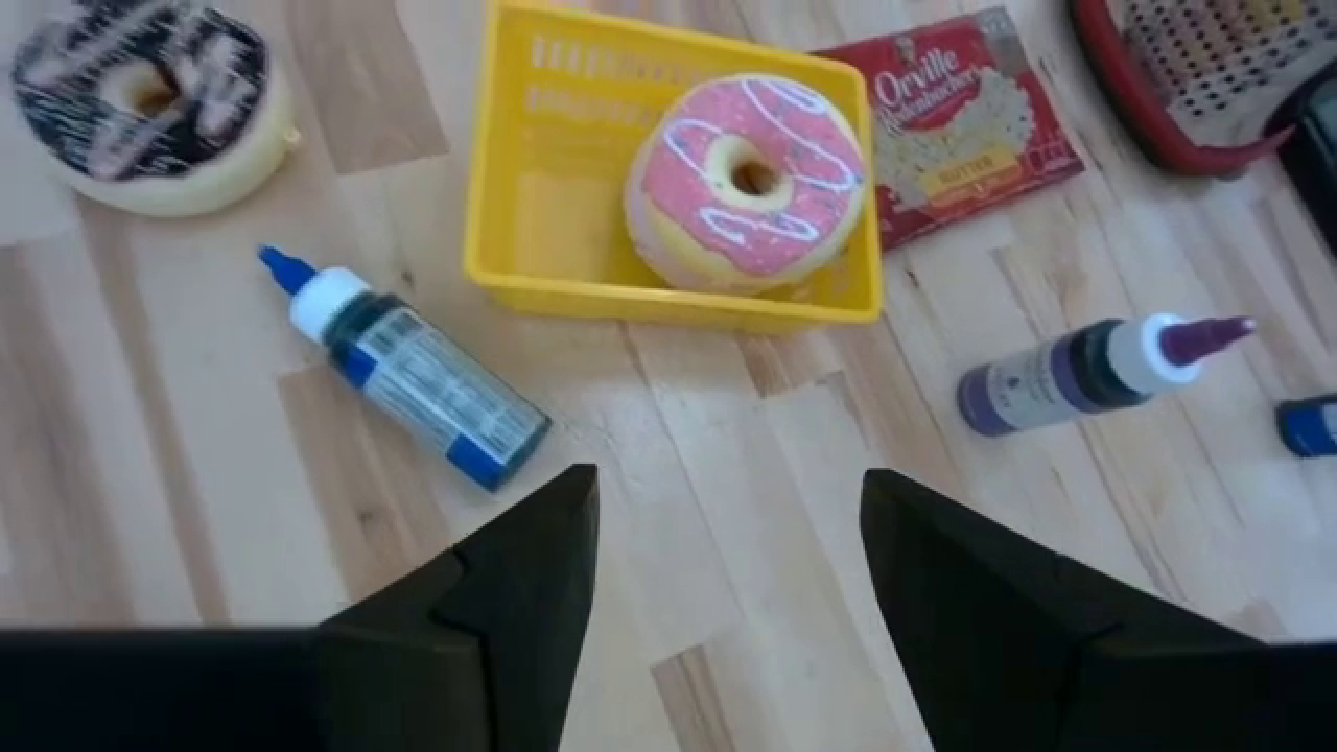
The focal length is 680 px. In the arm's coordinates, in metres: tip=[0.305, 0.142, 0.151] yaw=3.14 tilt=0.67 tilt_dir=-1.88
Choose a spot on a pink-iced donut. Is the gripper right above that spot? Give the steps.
Pink-iced donut: pixel (744, 186)
Spot straight below the gripper: (596, 537)
Gap right in the image ~ 0.047 m
Gap up in the image ~ 0.132 m
Image right, in the arm's axes = (cos(yaw), sin(yaw)) = (cos(3.14), sin(3.14)) = (-1.000, 0.002)
Image up, in the arm's axes = (-sin(yaw), cos(yaw)) = (-0.002, -1.000)
Move = gap right * image right + gap up * image up = 0.047 * (-1.000, 0.002) + 0.132 * (-0.002, -1.000) = (-0.047, -0.132) m
New position = tip + move = (0.305, 0.142) + (-0.047, -0.132) = (0.258, 0.010) m
Distance to move = sqrt((-0.047)**2 + (-0.132)**2) = 0.140 m
Lined up (within 0.02 m)? 0.140 >= 0.02, so no
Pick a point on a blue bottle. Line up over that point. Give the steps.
Blue bottle: pixel (397, 358)
Spot straight below the gripper: (596, 537)
Gap right in the image ~ -0.075 m
Gap up in the image ~ 0.057 m
Image right, in the arm's axes = (cos(yaw), sin(yaw)) = (cos(3.14), sin(3.14)) = (-1.000, 0.002)
Image up, in the arm's axes = (-sin(yaw), cos(yaw)) = (-0.002, -1.000)
Move = gap right * image right + gap up * image up = -0.075 * (-1.000, 0.002) + 0.057 * (-0.002, -1.000) = (0.075, -0.057) m
New position = tip + move = (0.305, 0.142) + (0.075, -0.057) = (0.380, 0.085) m
Distance to move = sqrt(0.075**2 + (-0.057)**2) = 0.094 m
Lined up already (within 0.02 m)? 0.094 >= 0.02, so no
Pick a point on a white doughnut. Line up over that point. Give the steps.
White doughnut: pixel (151, 84)
Spot straight below the gripper: (596, 537)
Gap right in the image ~ -0.171 m
Gap up in the image ~ 0.155 m
Image right, in the arm's axes = (cos(yaw), sin(yaw)) = (cos(3.14), sin(3.14)) = (-1.000, 0.002)
Image up, in the arm's axes = (-sin(yaw), cos(yaw)) = (-0.002, -1.000)
Move = gap right * image right + gap up * image up = -0.171 * (-1.000, 0.002) + 0.155 * (-0.002, -1.000) = (0.171, -0.155) m
New position = tip + move = (0.305, 0.142) + (0.171, -0.155) = (0.476, -0.013) m
Distance to move = sqrt(0.171**2 + (-0.155)**2) = 0.231 m
Lined up already (within 0.02 m)? 0.231 >= 0.02, so no
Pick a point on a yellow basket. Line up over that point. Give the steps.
Yellow basket: pixel (588, 72)
Spot straight below the gripper: (596, 537)
Gap right in the image ~ -0.015 m
Gap up in the image ~ 0.180 m
Image right, in the arm's axes = (cos(yaw), sin(yaw)) = (cos(3.14), sin(3.14)) = (-1.000, 0.002)
Image up, in the arm's axes = (-sin(yaw), cos(yaw)) = (-0.002, -1.000)
Move = gap right * image right + gap up * image up = -0.015 * (-1.000, 0.002) + 0.180 * (-0.002, -1.000) = (0.015, -0.180) m
New position = tip + move = (0.305, 0.142) + (0.015, -0.180) = (0.320, -0.038) m
Distance to move = sqrt(0.015**2 + (-0.180)**2) = 0.181 m
Lined up already (within 0.02 m)? 0.181 >= 0.02, so no
